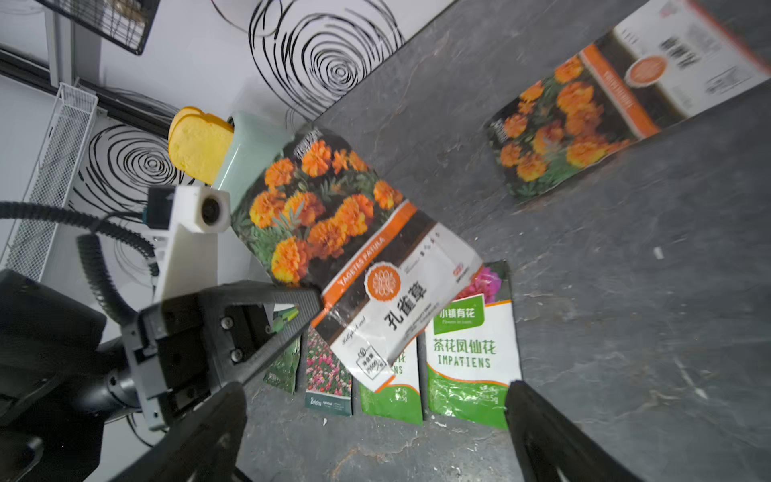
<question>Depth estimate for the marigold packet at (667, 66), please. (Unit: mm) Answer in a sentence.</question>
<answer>The photo places the marigold packet at (667, 66) at a depth of 220 mm.</answer>
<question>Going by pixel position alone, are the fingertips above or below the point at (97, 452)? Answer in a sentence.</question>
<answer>The fingertips appear above the point at (97, 452) in the frame.</answer>
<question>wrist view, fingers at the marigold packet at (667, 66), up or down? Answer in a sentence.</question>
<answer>Judging by the wrist camera, the tool tip reaches alignment with the marigold packet at (667, 66) by moving up.</answer>
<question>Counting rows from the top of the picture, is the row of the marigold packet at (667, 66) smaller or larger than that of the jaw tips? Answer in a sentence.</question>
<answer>The row number is smaller for the marigold packet at (667, 66).</answer>
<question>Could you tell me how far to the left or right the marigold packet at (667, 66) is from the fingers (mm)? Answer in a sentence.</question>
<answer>To line the gripper up with the marigold packet at (667, 66), it needs to move 236 mm to the right.</answer>
